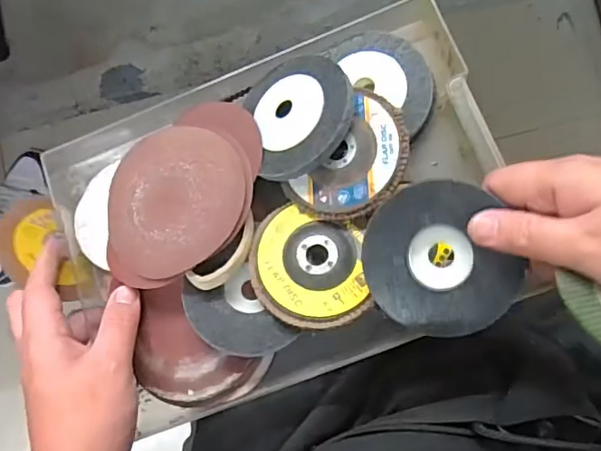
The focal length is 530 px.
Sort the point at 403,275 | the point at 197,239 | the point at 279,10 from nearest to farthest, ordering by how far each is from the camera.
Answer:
the point at 403,275
the point at 197,239
the point at 279,10

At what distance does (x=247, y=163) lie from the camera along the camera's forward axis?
382mm

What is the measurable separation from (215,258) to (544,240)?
0.21 metres

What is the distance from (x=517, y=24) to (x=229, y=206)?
955mm

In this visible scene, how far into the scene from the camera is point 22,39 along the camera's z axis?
110.5cm

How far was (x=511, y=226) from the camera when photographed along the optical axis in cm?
29.6

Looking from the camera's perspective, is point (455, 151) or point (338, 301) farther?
point (455, 151)

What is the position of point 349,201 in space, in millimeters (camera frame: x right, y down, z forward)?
(35, -17, 369)

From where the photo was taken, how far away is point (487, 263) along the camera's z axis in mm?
319

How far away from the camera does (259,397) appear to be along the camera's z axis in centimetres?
37.9

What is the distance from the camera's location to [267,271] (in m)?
0.37

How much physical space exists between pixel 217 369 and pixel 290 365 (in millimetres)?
53

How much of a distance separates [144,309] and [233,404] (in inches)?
3.85

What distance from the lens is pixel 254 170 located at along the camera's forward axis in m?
0.38

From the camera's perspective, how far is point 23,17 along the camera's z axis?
1.09 meters

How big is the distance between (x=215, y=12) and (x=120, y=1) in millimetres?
198

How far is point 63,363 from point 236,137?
0.19 meters

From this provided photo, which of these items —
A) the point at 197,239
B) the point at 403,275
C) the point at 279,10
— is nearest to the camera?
the point at 403,275

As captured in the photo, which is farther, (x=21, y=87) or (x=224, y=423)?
(x=21, y=87)

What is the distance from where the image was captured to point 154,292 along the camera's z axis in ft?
1.32

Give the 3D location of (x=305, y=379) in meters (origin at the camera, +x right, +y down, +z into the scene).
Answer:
(0.004, 0.110, 0.378)

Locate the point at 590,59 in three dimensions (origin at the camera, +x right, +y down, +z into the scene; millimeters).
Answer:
(614, -351, 1112)

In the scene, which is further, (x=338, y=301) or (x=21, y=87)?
(x=21, y=87)
